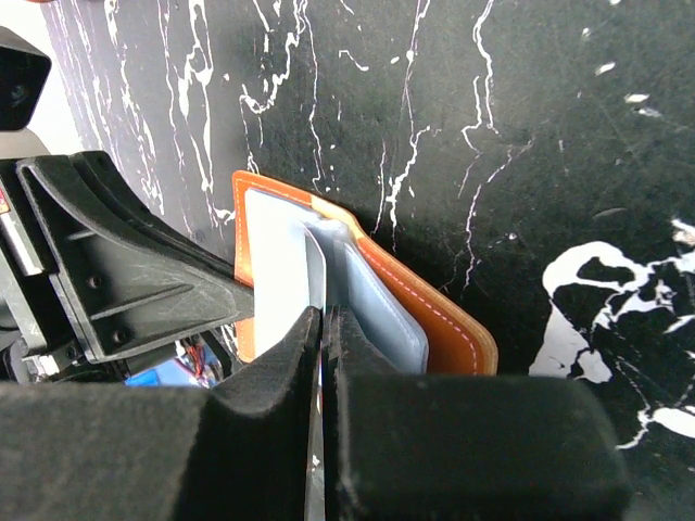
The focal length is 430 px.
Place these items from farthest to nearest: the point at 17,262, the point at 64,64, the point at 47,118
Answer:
the point at 47,118
the point at 64,64
the point at 17,262

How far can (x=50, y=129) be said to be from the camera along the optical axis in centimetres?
54.6

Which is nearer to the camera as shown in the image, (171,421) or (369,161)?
(171,421)

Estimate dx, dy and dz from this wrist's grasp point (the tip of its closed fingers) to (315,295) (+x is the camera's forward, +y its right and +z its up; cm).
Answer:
(2.0, -0.5, 0.4)

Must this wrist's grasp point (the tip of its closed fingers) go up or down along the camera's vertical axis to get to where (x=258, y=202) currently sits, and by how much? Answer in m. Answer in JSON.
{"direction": "up", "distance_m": 0.044}

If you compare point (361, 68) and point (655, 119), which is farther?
point (361, 68)

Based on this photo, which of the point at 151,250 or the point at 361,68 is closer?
the point at 361,68

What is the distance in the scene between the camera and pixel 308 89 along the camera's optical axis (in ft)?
0.47

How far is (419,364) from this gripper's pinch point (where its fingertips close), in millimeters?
40

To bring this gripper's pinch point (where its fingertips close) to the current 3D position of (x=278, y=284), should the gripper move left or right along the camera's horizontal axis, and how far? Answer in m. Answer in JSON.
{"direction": "left", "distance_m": 0.023}

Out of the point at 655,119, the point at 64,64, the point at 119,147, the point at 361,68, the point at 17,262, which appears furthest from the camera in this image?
the point at 64,64

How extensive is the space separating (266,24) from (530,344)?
13.6 cm

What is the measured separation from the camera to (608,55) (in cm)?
7.6

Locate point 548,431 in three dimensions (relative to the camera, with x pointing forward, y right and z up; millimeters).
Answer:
(32, 15, -13)

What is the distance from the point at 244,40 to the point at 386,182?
0.09 metres

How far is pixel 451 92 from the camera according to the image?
0.339ft

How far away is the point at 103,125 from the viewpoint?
394mm

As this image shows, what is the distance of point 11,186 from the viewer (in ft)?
0.59

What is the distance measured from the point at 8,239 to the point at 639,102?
0.23 meters

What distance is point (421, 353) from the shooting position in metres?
0.12

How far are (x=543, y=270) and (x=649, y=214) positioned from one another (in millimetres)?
26

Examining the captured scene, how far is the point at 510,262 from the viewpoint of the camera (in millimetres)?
107

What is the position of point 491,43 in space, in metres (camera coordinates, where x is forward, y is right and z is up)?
(0.092, 0.031, 0.048)

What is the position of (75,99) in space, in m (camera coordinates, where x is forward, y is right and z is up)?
(0.449, -0.290, 0.176)

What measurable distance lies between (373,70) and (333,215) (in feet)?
0.18

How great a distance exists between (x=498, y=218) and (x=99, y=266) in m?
0.18

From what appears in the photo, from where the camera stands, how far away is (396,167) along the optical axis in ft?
0.41
